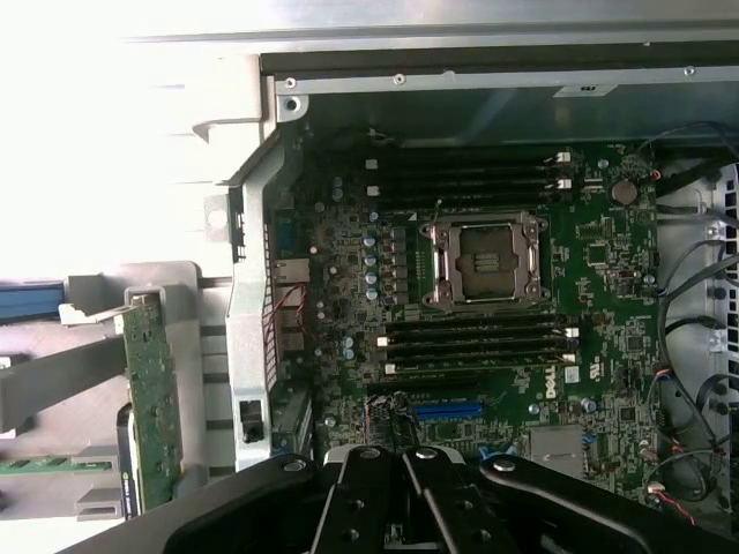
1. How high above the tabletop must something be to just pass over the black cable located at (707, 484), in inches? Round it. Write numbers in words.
One inch
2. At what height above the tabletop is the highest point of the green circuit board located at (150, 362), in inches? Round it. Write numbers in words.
Three inches
